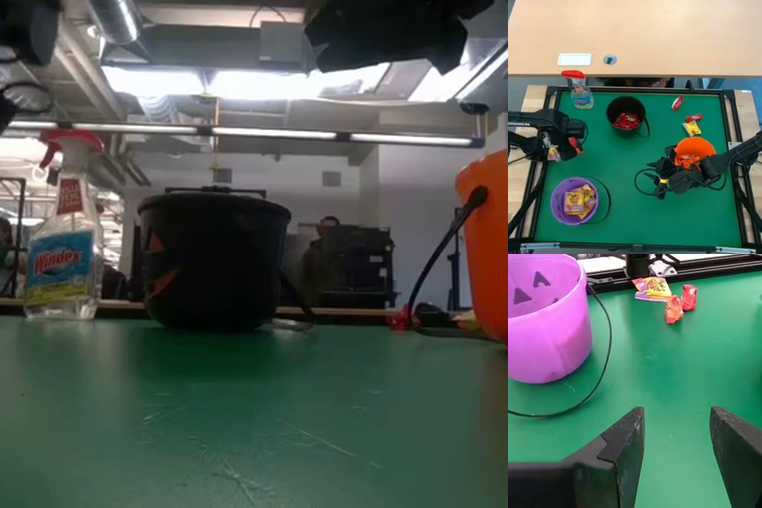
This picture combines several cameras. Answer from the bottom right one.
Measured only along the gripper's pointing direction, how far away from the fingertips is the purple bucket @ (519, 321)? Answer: About 15 cm
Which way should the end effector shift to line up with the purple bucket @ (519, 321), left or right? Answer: Left
